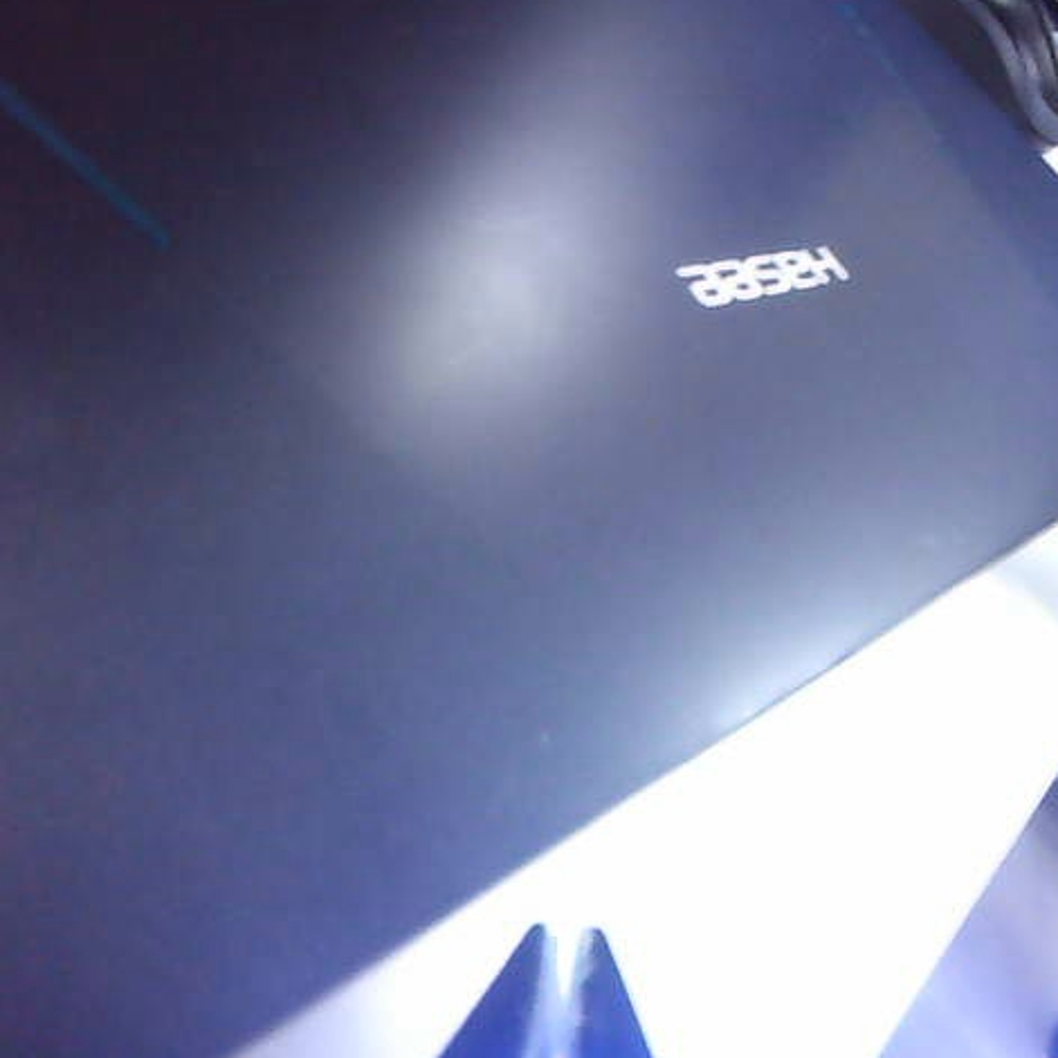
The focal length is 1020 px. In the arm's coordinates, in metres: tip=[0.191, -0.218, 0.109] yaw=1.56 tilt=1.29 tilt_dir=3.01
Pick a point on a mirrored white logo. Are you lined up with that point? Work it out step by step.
Mirrored white logo: at (764, 277)
Spot straight below the gripper: (520, 983)
Error right in the picture ≈ 0.032 m
Error up in the picture ≈ 0.141 m
Picture right, in the arm's axes = (cos(yaw), sin(yaw)) = (cos(1.56), sin(1.56)) = (0.011, 1.000)
Picture up, in the arm's axes = (-sin(yaw), cos(yaw)) = (-1.000, 0.011)
Move = error right × picture right + error up × picture up = 0.032 × (0.011, 1.000) + 0.141 × (-1.000, 0.011) = (-0.141, 0.034) m
Target = tip + move = (0.191, -0.218) + (-0.141, 0.034) = (0.050, -0.184) m
Length of the move = √((-0.141)² + 0.034²) = 0.145 m
Lined up (within 0.02 m)? 0.145 ≥ 0.02, so no
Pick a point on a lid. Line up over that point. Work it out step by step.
Lid: at (493, 484)
Spot straight below the gripper: (520, 983)
Error right in the picture ≈ -0.014 m
Error up in the picture ≈ 0.062 m
Picture right, in the arm's axes = (cos(yaw), sin(yaw)) = (cos(1.56), sin(1.56)) = (0.011, 1.000)
Picture up, in the arm's axes = (-sin(yaw), cos(yaw)) = (-1.000, 0.011)
Move = error right × picture right + error up × picture up = -0.014 × (0.011, 1.000) + 0.062 × (-1.000, 0.011) = (-0.062, -0.013) m
Target = tip + move = (0.191, -0.218) + (-0.062, -0.013) = (0.129, -0.231) m
Length of the move = √((-0.062)² + (-0.013)²) = 0.063 m
Lined up before the move (within 0.02 m)? 0.063 ≥ 0.02, so no
